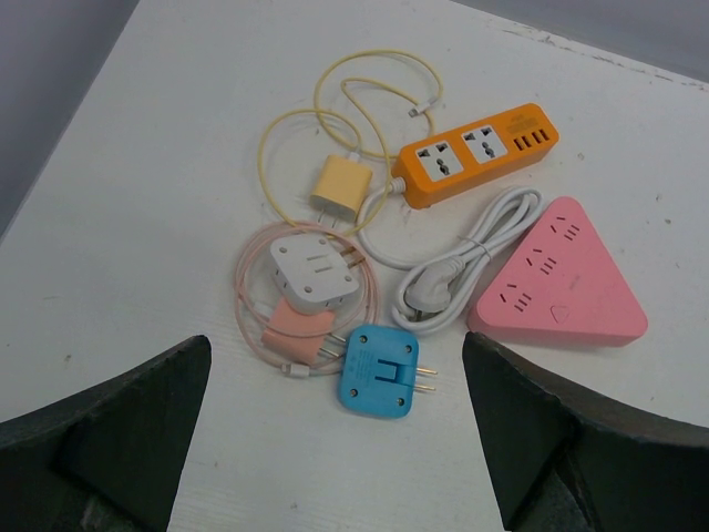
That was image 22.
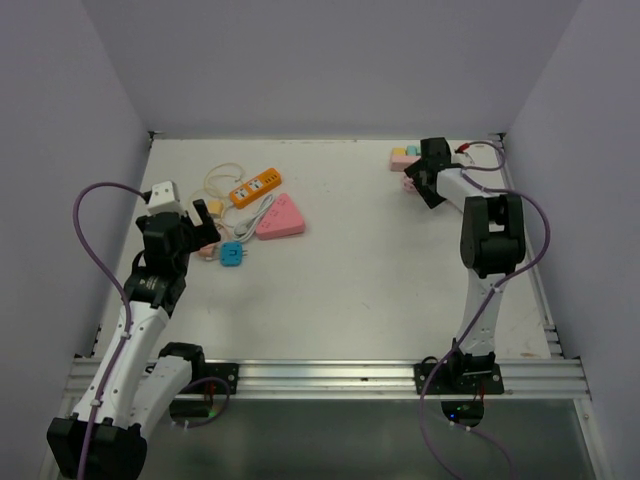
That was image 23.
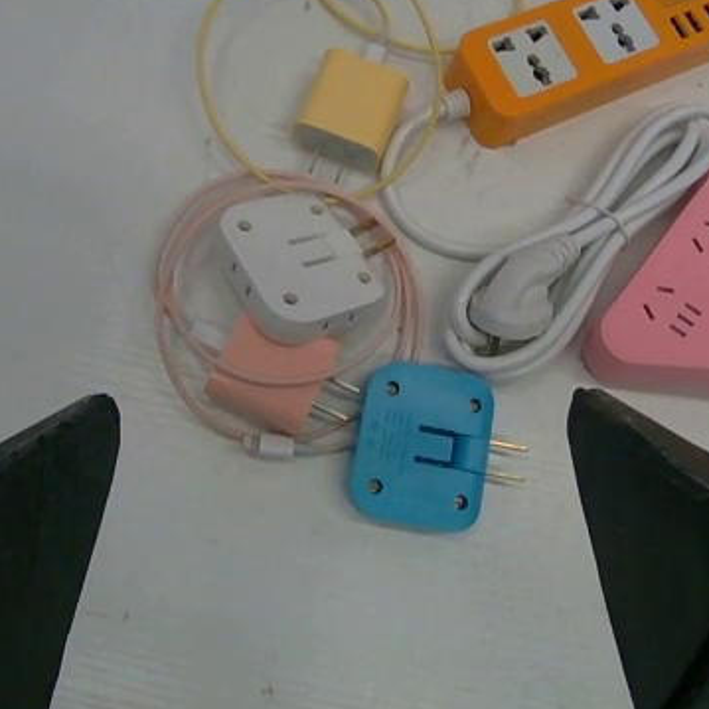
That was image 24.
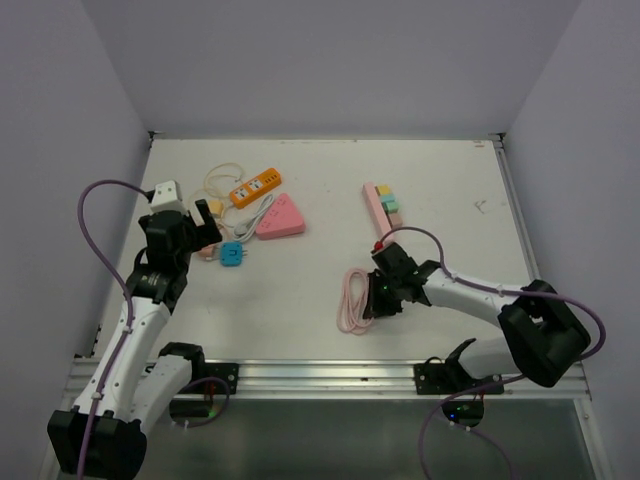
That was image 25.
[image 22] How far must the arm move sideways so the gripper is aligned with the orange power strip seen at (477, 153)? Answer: 112 mm right
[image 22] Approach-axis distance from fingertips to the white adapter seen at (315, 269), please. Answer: 133 mm
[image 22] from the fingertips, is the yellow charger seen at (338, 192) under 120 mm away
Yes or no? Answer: no
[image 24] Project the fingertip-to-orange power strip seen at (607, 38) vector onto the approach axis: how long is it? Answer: 250 mm
